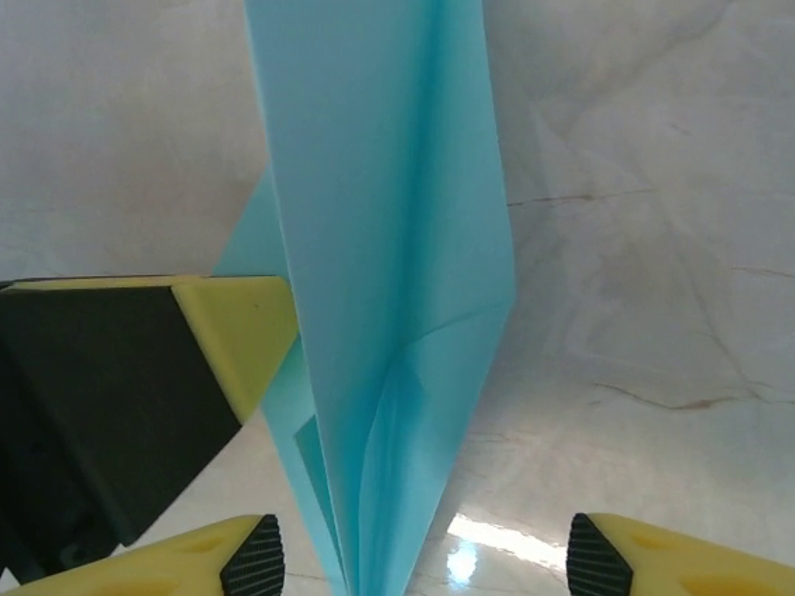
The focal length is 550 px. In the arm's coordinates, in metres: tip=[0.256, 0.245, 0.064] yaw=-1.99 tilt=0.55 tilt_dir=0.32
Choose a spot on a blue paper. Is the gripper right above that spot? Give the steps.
Blue paper: at (376, 209)
Spot straight below the gripper: (503, 456)
Gap right in the picture ≈ -0.022 m
Gap up in the picture ≈ 0.061 m
Picture right, in the arm's axes = (cos(yaw), sin(yaw)) = (cos(-1.99), sin(-1.99)) = (-0.407, -0.913)
Picture up, in the arm's axes = (-sin(yaw), cos(yaw)) = (0.913, -0.407)
Move = gap right × picture right + gap up × picture up = -0.022 × (-0.407, -0.913) + 0.061 × (0.913, -0.407) = (0.065, -0.005) m
New position = tip + move = (0.256, 0.245) + (0.065, -0.005) = (0.321, 0.240) m
Distance to move = √(0.065² + (-0.005)²) = 0.065 m
Lined up (within 0.02 m)? 0.065 ≥ 0.02, so no
